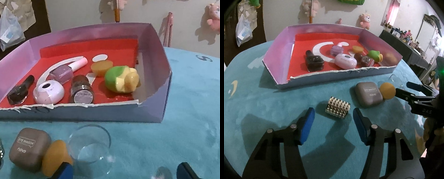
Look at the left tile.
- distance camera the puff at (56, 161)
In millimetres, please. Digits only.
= 108
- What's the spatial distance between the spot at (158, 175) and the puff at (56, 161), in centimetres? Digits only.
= 9.4
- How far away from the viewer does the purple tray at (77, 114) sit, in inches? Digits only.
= 6.1
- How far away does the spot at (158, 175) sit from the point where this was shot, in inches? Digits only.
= 4.2
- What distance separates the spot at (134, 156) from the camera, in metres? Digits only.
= 0.127
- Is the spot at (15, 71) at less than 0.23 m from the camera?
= no
